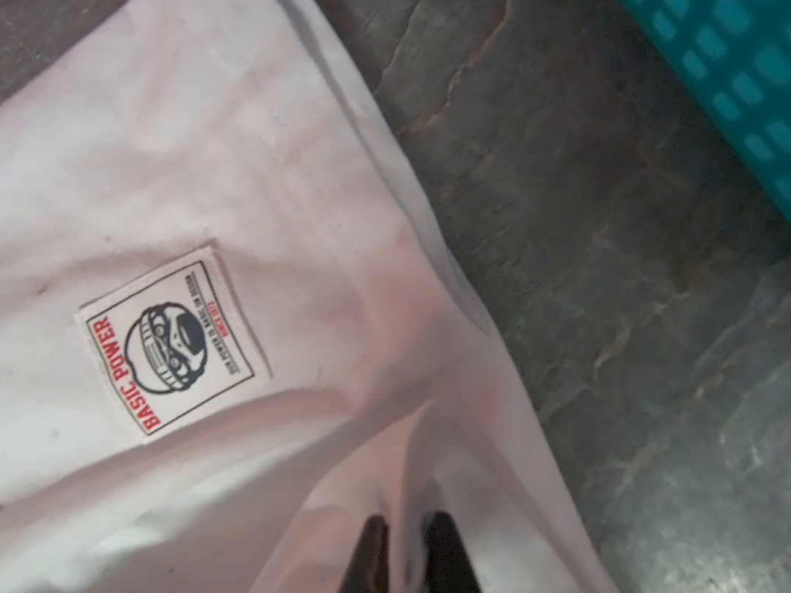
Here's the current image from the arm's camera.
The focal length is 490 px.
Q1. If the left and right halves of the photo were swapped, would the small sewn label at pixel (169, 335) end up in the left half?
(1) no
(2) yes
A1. 1

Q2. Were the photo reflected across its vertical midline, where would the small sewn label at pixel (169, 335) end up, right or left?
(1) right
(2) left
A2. 1

